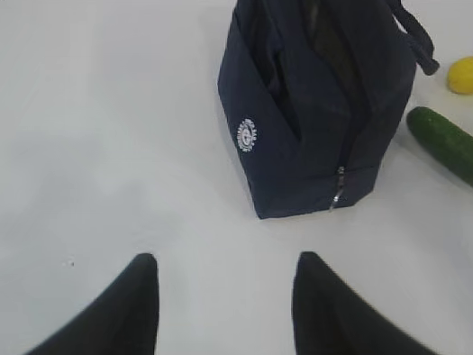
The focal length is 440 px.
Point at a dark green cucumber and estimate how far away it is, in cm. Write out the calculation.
Location: (455, 148)
Opposite edges: (449, 169), (472, 137)
Span in pixels = √((472 − 449)² + (169 − 137)²) = 39 px
Real span ≈ 3.9 cm
Depth = focal length × real span ÷ span in pixels = 440 × 3.9 ÷ 39 = 44.0 cm
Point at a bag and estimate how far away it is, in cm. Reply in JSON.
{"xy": [319, 67], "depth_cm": 33.2}
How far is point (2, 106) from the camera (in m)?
0.479
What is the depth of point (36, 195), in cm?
42.2
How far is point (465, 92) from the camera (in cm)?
53.2
